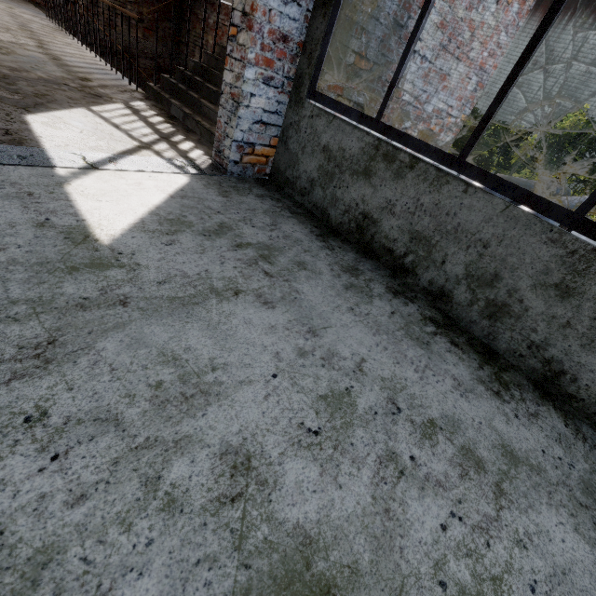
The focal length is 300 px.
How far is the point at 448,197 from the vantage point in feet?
6.59

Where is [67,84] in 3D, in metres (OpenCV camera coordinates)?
(-2.65, -2.46, 3.43)

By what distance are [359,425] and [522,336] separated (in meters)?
1.37

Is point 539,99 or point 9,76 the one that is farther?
point 539,99

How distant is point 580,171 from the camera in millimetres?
17109

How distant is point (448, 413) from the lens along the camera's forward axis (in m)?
1.43

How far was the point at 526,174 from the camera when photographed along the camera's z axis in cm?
2020

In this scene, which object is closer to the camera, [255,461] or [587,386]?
[255,461]

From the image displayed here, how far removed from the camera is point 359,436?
3.90 feet

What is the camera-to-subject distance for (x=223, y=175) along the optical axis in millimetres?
2842

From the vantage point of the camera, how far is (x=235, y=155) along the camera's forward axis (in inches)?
110

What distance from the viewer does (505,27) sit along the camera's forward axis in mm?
4230

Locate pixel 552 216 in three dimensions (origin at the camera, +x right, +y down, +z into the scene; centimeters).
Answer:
(142, -46, 167)

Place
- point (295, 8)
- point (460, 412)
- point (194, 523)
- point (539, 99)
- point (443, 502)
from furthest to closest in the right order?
point (539, 99) → point (295, 8) → point (460, 412) → point (443, 502) → point (194, 523)

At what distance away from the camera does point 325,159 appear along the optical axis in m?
2.64

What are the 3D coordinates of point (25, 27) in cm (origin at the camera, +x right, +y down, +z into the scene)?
(-467, -464, 511)

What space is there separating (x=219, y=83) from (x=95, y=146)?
2393mm

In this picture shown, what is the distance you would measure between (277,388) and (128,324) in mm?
678

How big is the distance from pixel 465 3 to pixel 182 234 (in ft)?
14.1

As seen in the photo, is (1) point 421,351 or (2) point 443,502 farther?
(1) point 421,351

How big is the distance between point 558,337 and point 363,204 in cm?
159

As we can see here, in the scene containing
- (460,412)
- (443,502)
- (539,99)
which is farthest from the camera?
(539,99)

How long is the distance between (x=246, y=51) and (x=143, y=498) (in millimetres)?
2878
